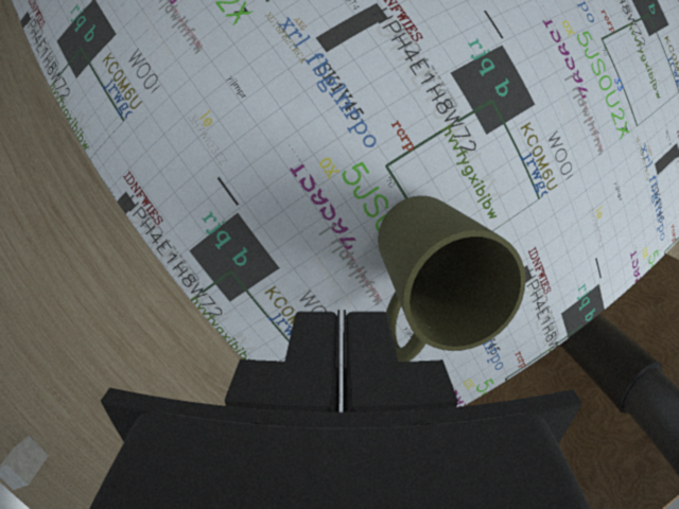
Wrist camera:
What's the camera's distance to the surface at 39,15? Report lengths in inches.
7.2 inches
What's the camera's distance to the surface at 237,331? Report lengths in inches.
11.4 inches
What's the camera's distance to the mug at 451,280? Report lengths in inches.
9.7 inches
